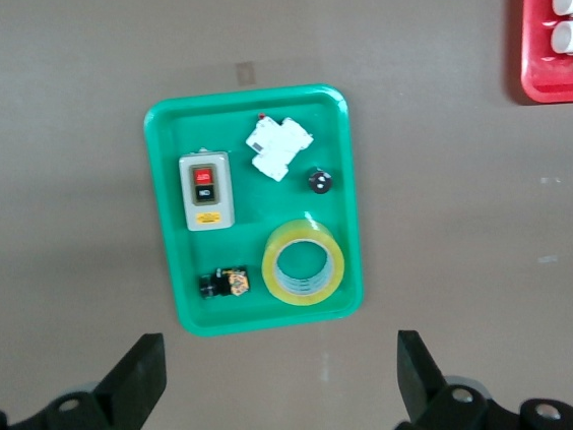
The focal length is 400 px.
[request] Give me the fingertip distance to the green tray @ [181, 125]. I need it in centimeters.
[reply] 42.5 centimetres.
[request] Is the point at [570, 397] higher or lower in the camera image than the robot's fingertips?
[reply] Lower.
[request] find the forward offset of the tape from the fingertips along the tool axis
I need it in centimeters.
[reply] 37.4 centimetres.
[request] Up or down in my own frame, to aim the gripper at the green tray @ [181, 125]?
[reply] Up.
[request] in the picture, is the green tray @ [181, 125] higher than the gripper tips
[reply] Yes.
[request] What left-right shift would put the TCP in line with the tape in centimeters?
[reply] 1.0 centimetres to the right.
